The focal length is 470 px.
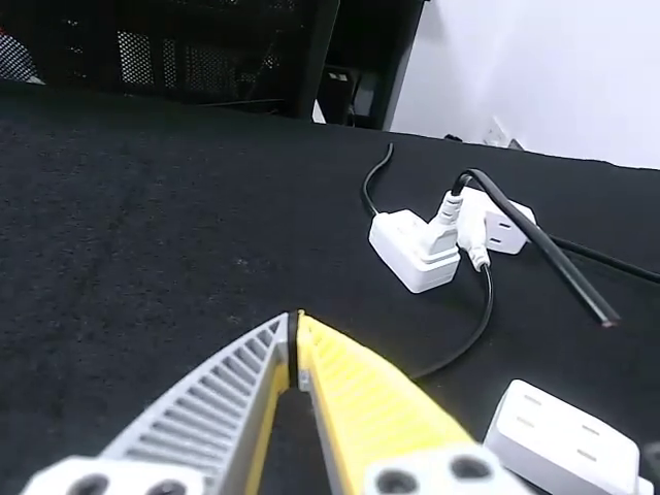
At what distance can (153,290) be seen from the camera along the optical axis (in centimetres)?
21.9

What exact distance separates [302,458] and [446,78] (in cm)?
191.5

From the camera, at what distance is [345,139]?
374 mm

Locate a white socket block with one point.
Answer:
(563, 443)

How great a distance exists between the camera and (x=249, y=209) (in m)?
0.280

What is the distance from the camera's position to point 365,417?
9.2 cm

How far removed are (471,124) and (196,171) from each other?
1.811 metres

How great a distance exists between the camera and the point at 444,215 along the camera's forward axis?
226mm

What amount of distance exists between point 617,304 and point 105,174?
31.1cm

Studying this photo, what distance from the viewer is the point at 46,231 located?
23.8 centimetres

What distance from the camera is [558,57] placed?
4.491ft

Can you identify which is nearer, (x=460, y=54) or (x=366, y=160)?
(x=366, y=160)

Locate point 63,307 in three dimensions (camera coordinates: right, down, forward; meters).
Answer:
(-0.110, 0.028, 0.203)

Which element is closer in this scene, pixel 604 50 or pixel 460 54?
pixel 604 50

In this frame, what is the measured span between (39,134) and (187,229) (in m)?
0.137

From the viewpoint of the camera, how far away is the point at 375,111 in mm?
2011

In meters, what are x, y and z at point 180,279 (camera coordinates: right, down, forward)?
(-0.067, 0.018, 0.227)

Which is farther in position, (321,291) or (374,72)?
(374,72)
